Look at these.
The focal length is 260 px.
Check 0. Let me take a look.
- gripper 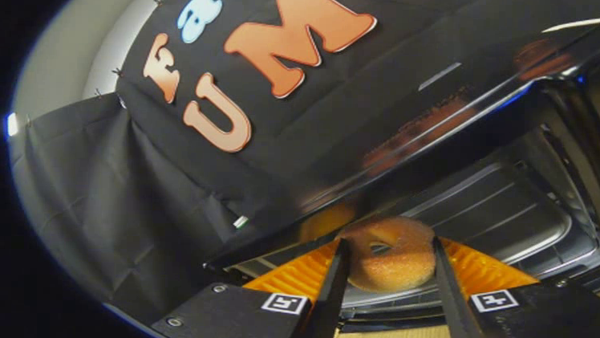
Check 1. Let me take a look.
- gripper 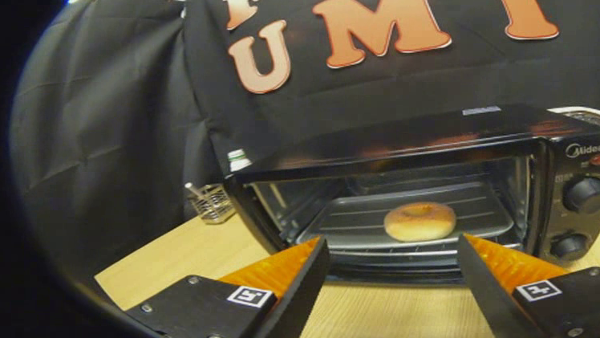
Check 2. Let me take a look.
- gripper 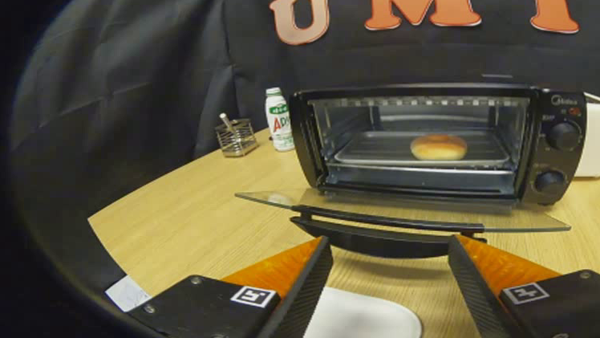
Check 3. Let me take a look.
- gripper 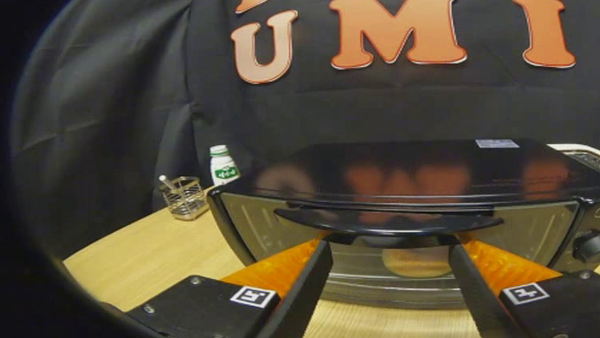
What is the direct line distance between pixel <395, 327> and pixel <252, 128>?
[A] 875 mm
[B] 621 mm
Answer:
A
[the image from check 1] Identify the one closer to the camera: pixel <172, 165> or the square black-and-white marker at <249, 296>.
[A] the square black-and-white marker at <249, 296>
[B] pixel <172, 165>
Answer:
A
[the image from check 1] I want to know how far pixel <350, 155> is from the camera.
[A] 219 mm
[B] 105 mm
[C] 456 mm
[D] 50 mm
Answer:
A
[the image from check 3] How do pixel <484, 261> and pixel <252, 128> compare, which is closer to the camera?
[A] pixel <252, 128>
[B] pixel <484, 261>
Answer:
B
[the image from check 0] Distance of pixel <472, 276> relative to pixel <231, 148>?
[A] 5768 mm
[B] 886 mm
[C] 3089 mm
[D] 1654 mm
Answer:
B
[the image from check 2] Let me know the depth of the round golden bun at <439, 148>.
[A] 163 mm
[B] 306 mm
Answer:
B
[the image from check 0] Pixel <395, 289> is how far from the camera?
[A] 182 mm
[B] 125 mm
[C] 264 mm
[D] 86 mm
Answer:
B
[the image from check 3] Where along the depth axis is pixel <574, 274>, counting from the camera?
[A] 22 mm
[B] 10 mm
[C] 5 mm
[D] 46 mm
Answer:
D
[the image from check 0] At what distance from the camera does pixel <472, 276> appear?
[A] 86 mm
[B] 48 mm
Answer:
A
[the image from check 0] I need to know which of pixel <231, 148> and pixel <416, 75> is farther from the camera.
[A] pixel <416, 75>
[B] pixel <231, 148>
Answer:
B
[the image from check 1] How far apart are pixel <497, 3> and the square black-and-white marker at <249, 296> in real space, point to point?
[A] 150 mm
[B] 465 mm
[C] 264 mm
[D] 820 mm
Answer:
D
